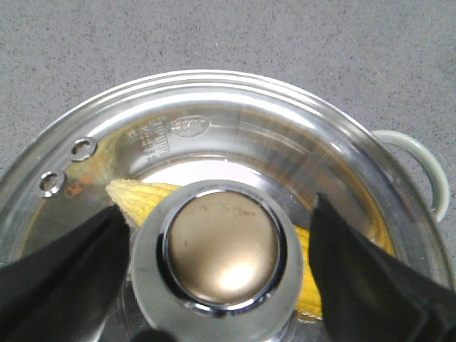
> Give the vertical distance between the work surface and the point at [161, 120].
Its height is 12.9 cm.
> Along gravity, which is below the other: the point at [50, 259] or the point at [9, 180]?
It's the point at [9, 180].
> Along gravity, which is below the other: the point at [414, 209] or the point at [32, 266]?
It's the point at [414, 209].
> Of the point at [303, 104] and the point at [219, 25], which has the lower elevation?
The point at [219, 25] is lower.
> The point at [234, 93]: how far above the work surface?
Its height is 14.1 cm.
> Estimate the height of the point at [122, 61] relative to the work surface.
Its height is 0.0 cm.
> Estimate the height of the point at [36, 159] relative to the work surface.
It's 14.4 cm up.
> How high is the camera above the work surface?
It's 31.7 cm up.
